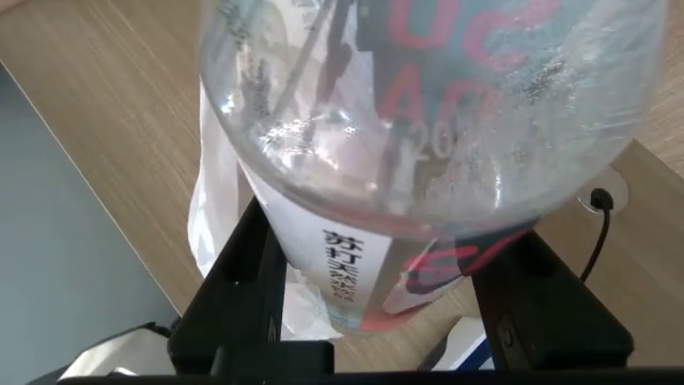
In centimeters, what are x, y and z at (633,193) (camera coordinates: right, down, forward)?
(33.9, 0.2, 40.3)

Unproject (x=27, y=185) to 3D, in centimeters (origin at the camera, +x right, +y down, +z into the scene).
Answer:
(-88.9, -1.6, 97.7)

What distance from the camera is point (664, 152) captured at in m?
0.366

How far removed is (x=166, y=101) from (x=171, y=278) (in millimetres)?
196

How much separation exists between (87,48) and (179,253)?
275mm

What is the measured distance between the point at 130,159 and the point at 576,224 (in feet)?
1.613

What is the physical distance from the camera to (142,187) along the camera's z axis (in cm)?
35.9

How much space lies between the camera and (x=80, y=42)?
0.408 metres

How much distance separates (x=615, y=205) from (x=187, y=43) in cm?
53.5

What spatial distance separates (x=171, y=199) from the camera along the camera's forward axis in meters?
0.357

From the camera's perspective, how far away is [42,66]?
395 millimetres

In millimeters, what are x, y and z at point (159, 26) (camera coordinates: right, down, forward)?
(-220, -200, 420)

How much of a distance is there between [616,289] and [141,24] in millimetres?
616

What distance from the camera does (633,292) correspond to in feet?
1.202

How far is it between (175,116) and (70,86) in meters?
0.128

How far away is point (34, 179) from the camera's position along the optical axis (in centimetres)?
98.3

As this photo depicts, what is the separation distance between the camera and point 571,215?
39.2cm

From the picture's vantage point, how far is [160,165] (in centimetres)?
36.7
